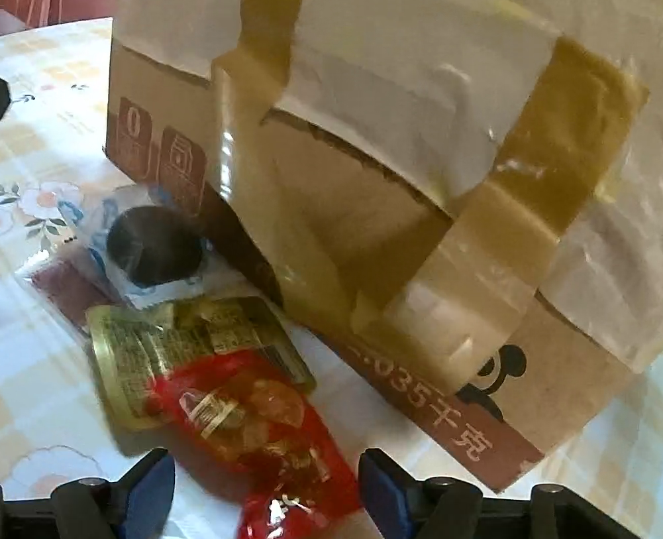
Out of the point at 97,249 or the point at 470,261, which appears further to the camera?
the point at 97,249

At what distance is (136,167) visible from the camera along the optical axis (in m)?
0.262

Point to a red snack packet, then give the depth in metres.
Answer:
(263, 443), 0.138 metres

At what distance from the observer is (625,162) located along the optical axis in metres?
0.114

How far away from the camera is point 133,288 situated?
0.190 m

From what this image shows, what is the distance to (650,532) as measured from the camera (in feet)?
0.635

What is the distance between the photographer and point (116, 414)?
6.21 inches

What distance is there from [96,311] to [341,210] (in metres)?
0.105

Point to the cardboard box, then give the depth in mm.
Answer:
[402,198], 164 mm

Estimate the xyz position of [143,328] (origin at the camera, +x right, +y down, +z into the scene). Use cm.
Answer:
(-7.4, 2.3, 18.6)

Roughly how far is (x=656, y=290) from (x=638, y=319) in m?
0.011

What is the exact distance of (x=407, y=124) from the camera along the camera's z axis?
5.95 inches

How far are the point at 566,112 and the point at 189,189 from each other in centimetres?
18.0

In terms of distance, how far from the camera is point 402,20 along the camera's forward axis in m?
0.137

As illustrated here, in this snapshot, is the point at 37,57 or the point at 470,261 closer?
the point at 470,261

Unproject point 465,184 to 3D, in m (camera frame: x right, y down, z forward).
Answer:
(0.041, -0.026, 0.146)

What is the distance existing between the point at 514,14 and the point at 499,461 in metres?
0.156

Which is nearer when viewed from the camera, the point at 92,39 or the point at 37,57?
the point at 37,57

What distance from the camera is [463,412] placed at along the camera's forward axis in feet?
0.590
